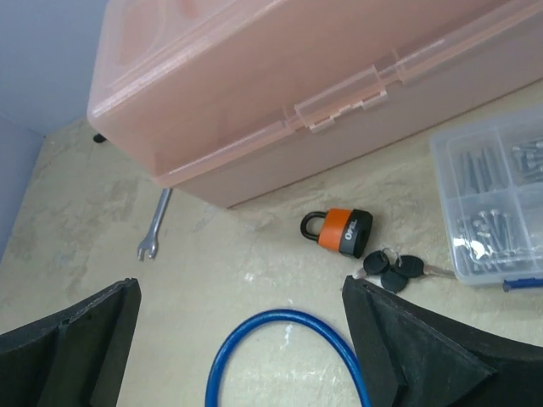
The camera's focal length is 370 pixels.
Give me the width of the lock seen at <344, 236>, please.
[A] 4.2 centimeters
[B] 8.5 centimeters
[A] 4.2 centimeters
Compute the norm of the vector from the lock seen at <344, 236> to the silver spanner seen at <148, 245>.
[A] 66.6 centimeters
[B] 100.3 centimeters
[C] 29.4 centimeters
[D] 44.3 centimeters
[C] 29.4 centimeters
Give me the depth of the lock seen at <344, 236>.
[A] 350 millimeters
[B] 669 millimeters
[A] 350 millimeters
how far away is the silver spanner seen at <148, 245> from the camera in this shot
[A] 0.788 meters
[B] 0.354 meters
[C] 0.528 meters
[C] 0.528 meters
